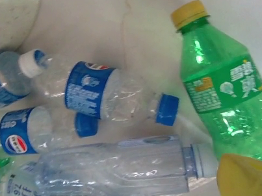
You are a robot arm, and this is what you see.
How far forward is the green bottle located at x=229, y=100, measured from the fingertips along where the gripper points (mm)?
Approx. 100 millimetres
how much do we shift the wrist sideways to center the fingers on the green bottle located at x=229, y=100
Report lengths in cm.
9.5 centimetres right
